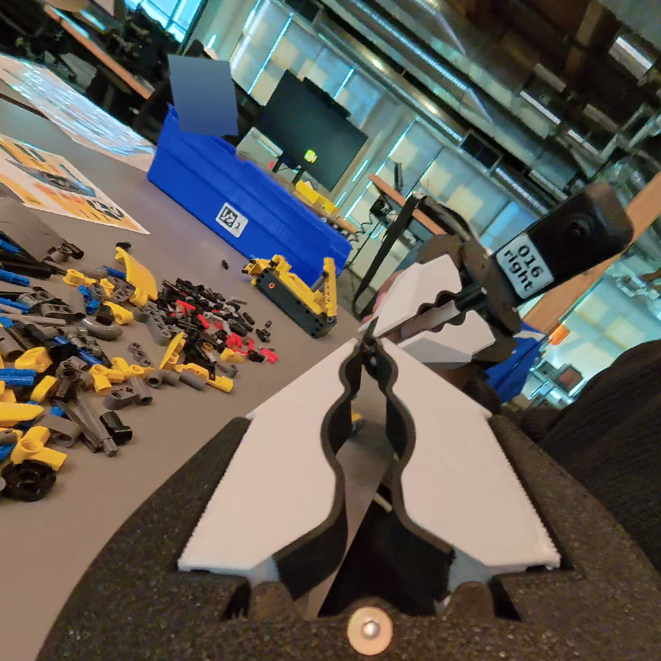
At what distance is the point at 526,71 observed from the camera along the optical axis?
420.7 centimetres

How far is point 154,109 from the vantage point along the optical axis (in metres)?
2.066

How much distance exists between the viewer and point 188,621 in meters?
0.054

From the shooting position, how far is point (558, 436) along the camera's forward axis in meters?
0.311

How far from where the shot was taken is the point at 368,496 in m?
0.277

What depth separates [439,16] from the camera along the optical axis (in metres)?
4.287

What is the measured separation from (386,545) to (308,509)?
20.7 cm

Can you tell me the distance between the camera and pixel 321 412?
96 mm

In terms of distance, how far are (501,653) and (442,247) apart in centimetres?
23.3

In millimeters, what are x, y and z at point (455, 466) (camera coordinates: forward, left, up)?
(77, -27, -29)

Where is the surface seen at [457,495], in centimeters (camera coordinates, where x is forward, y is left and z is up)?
(7.0, -2.5, -3.2)

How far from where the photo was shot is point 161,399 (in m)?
0.234

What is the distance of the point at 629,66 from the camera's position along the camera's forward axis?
2.486 metres

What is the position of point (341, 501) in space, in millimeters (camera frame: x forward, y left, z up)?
(71, -2, -33)

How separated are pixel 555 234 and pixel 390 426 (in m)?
0.208
